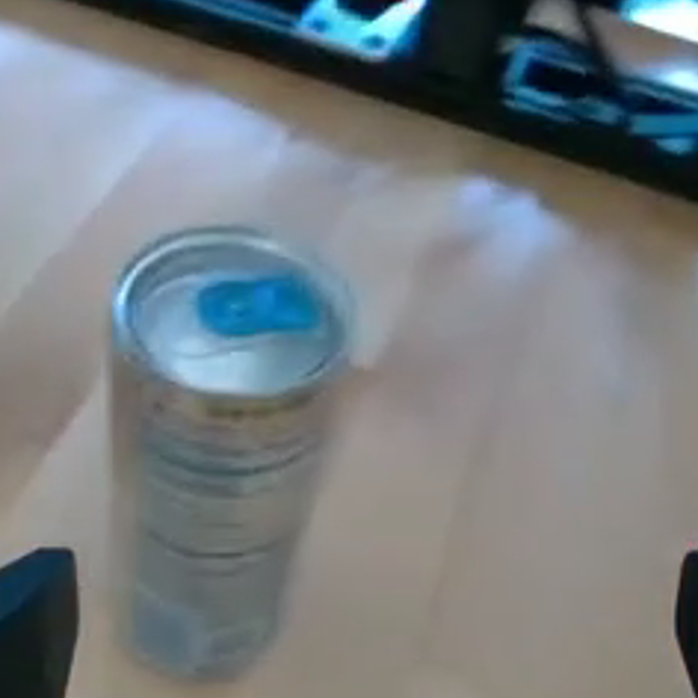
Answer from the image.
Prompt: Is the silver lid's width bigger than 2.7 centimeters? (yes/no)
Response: yes

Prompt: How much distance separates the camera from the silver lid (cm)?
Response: 20.3

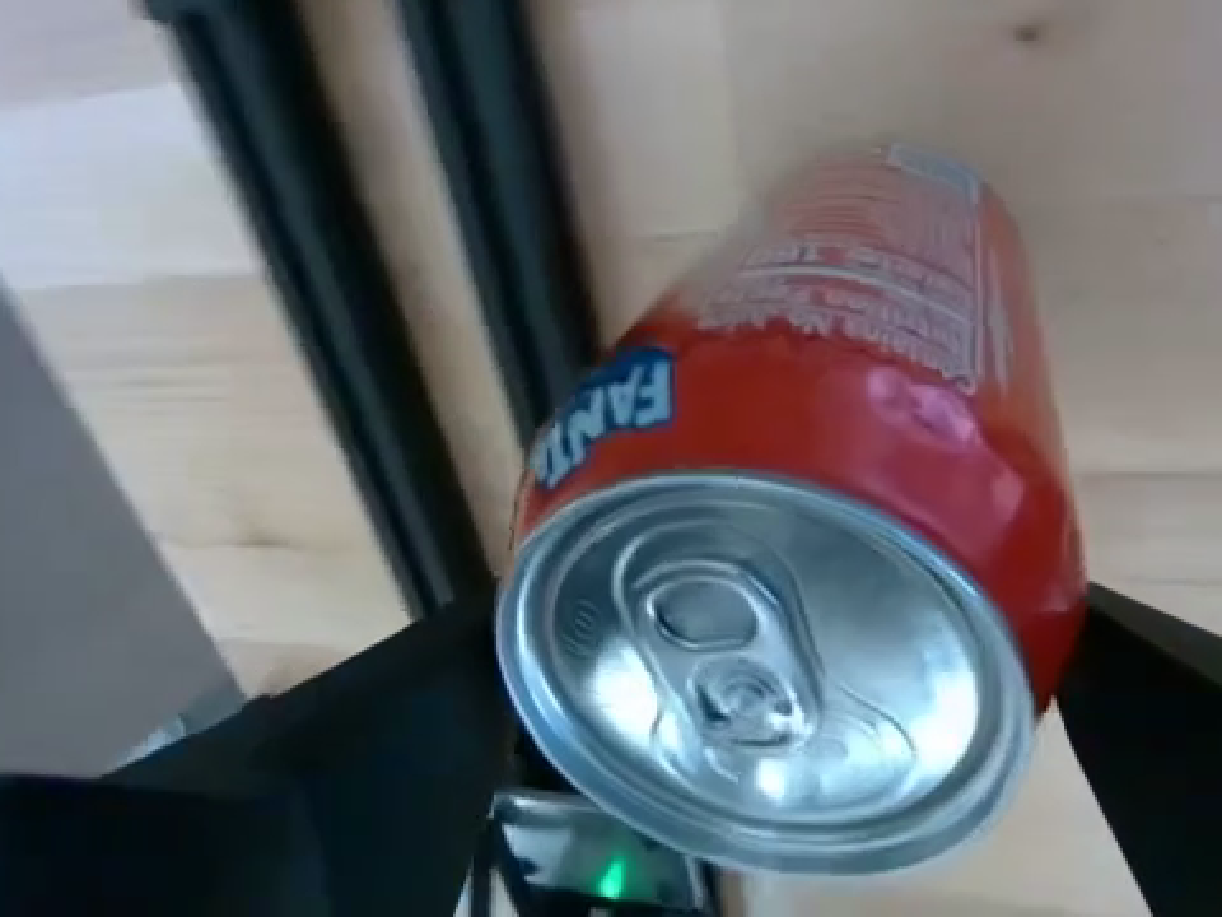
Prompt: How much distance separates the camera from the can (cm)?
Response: 8.1

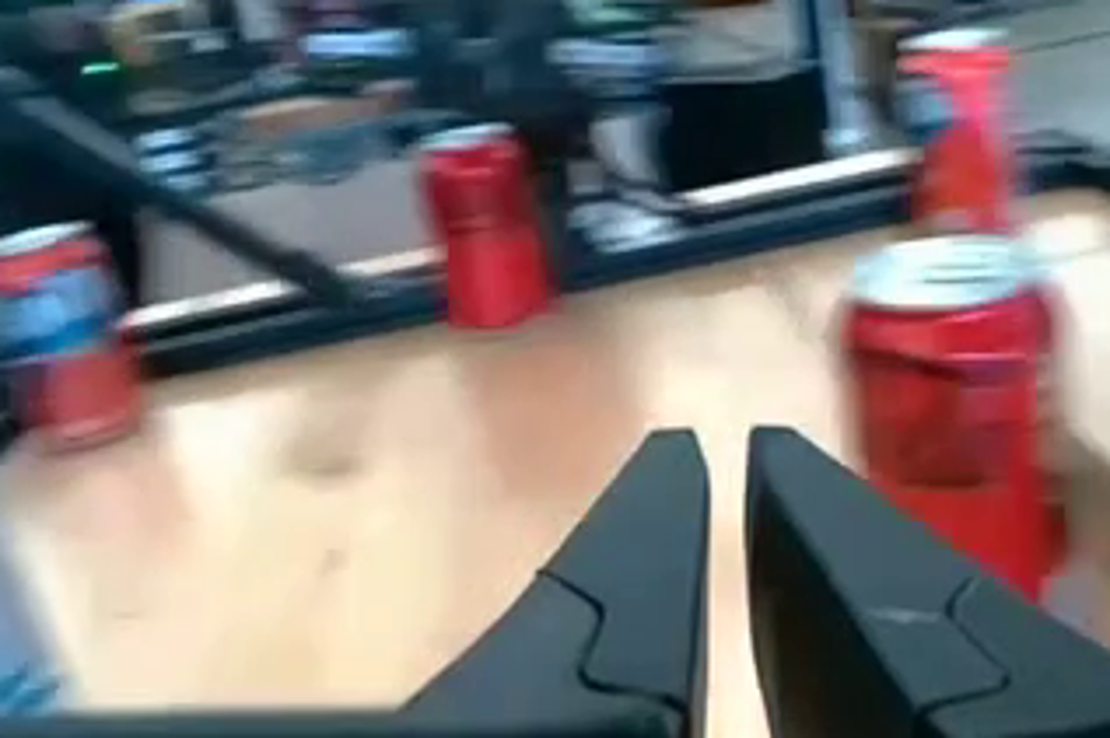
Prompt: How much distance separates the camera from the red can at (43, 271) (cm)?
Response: 62.3

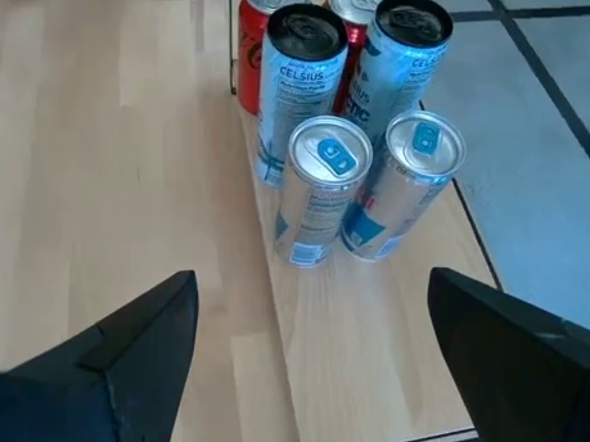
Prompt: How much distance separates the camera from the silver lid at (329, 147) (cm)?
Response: 25.6

